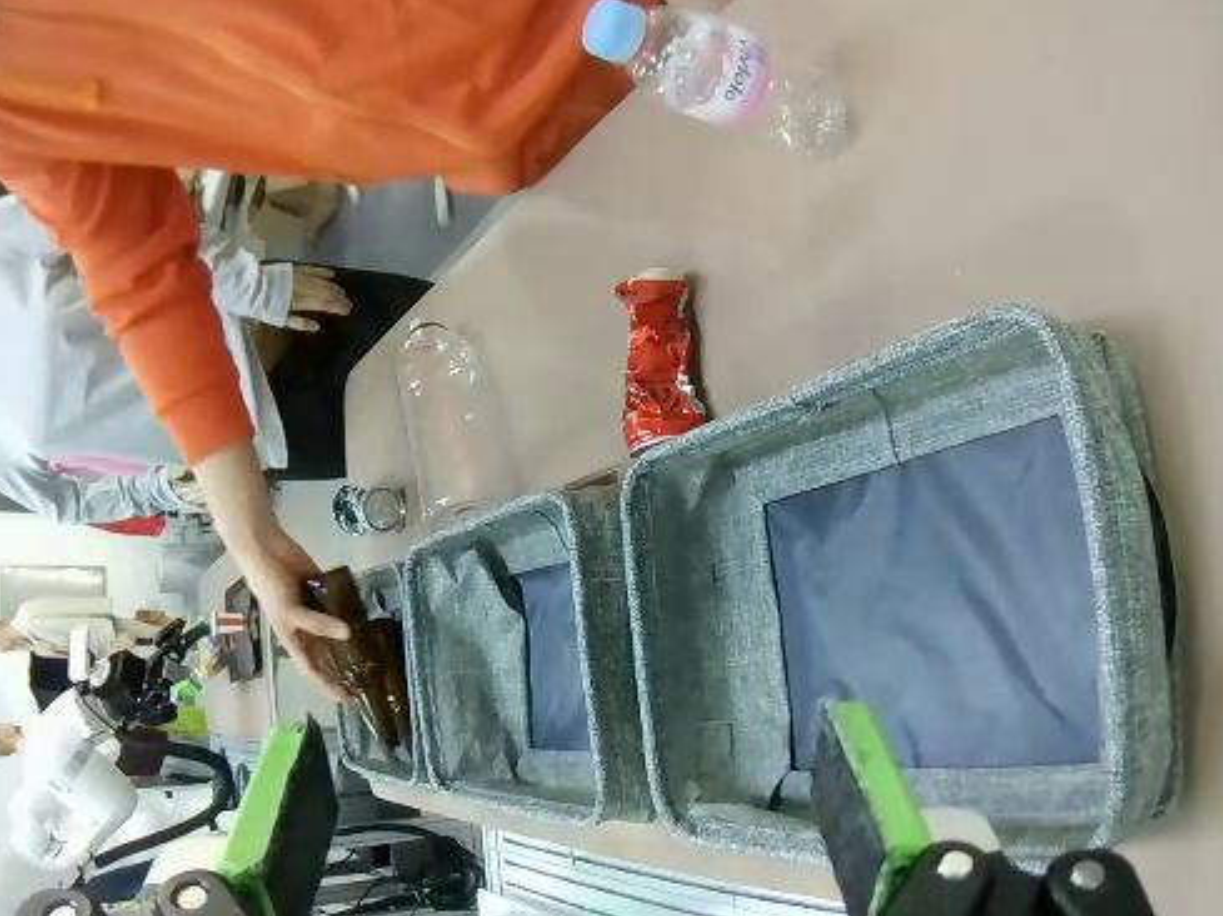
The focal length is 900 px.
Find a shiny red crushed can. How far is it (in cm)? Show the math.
Pixel: (661, 351)
Edge pixels: (629, 363), (696, 354)
Size in the image = √((696 - 629)² + (363 - 354)²) = 68 px
Actual size ≈ 4.6 cm
Distance = focal length · actual size / size in the image = 900 · 4.6 / 68 = 60.9 cm
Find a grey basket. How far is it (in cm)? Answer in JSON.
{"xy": [994, 374], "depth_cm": 38.7}
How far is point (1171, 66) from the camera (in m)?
0.306
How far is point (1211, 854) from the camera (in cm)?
29.1
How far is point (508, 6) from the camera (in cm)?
62.9
